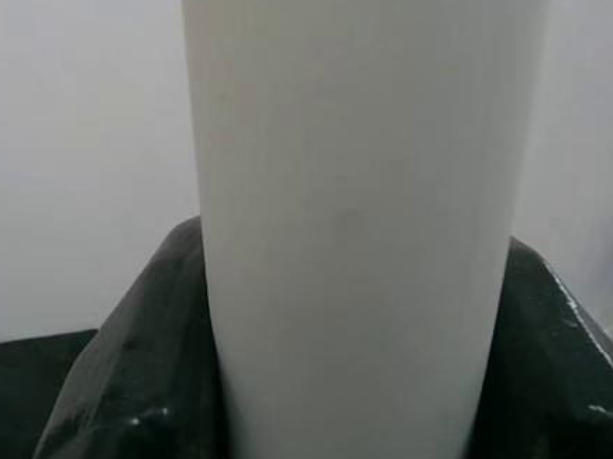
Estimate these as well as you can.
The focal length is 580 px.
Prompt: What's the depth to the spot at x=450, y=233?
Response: 54 millimetres

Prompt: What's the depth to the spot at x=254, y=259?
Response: 57 millimetres

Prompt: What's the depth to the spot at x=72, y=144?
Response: 445 millimetres

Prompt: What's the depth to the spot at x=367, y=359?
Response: 58 millimetres

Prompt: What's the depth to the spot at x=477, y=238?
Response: 55 millimetres

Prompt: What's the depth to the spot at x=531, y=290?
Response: 65 millimetres

